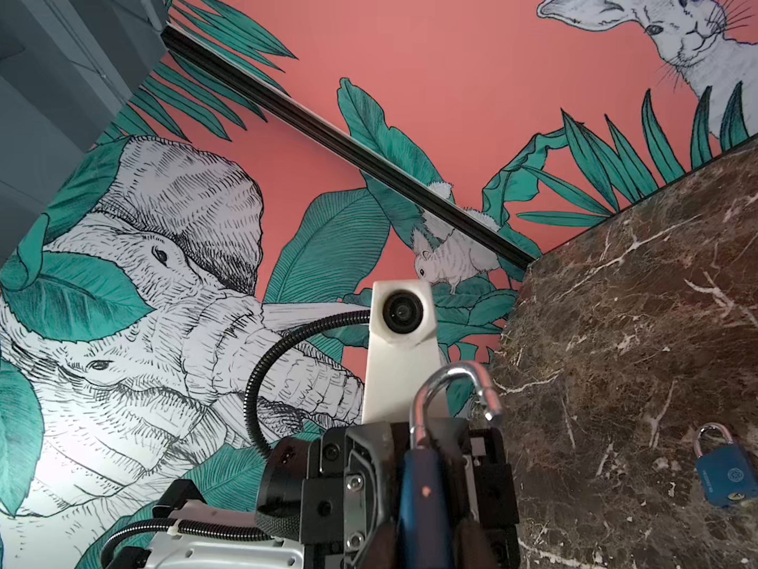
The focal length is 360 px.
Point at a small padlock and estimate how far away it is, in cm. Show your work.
Position in the image: (725, 472)
Endpoints: (709, 423), (737, 501)
Apparent span = sqrt((737 - 709)**2 + (501 - 423)**2) = 83 px
Physical span ~ 6.6 cm
Distance = focal length * physical span / apparent span = 360 * 6.6 / 83 = 28.6 cm
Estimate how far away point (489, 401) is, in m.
0.114
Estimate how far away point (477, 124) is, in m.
0.648
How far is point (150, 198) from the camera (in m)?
0.734
